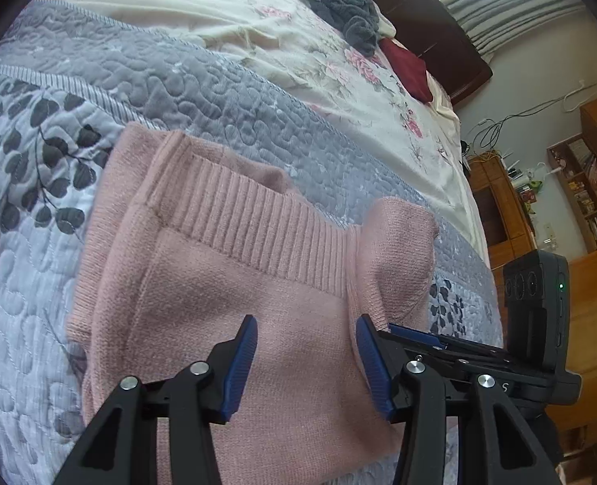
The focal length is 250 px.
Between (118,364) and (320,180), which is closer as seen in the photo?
(118,364)

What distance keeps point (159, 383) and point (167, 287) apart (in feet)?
0.249

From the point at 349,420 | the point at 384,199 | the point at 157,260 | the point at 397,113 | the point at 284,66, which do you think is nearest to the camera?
the point at 157,260

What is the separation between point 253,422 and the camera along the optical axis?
14.2 cm

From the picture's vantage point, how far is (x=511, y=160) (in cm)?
161.3

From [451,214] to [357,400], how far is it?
54.5 cm

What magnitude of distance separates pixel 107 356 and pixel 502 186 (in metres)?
2.370

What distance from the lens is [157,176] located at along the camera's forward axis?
153mm

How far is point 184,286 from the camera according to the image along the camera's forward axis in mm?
145

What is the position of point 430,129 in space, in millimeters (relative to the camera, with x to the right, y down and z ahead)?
(493, -436, 778)

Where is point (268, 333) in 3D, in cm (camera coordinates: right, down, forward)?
(-2.3, 6.7, 17.5)

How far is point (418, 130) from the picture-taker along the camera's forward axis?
2.214 ft

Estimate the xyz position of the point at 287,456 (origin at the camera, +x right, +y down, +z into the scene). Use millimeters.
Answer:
(-11, 166, 141)

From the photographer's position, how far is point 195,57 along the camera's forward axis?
0.678 feet

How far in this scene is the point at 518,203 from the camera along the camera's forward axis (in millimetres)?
1380

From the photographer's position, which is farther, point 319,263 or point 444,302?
point 444,302

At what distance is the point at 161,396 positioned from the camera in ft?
0.205

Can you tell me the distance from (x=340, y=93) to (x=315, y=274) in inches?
16.24

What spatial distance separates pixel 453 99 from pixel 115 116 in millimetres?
1899

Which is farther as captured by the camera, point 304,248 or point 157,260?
point 304,248

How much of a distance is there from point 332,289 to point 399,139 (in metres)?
0.490

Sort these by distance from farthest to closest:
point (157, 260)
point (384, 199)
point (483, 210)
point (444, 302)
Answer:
point (483, 210)
point (444, 302)
point (384, 199)
point (157, 260)

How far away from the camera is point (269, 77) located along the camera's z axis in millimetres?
291
